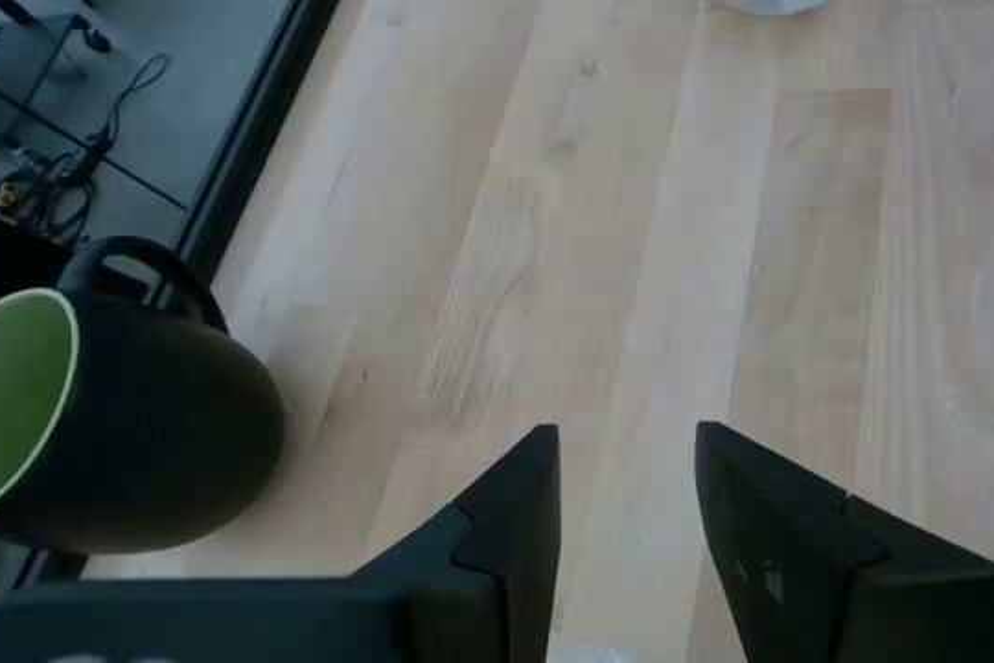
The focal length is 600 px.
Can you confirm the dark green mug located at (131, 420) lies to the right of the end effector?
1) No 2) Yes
1
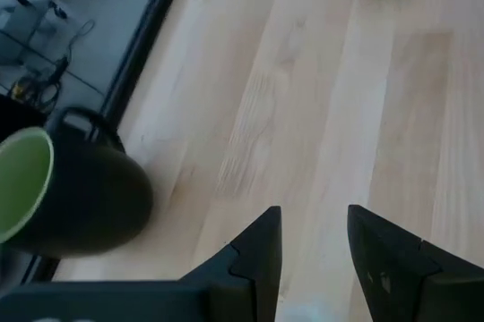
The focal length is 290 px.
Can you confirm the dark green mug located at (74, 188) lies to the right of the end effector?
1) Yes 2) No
2
